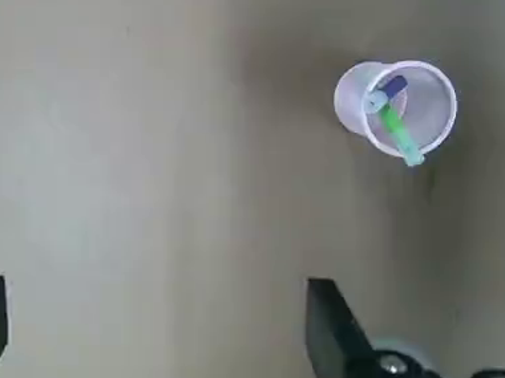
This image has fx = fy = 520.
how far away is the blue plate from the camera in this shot not in the image
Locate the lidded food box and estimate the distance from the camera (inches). not visible
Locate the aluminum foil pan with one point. aluminum foil pan not visible
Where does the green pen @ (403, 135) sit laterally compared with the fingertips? right: 8.0 in
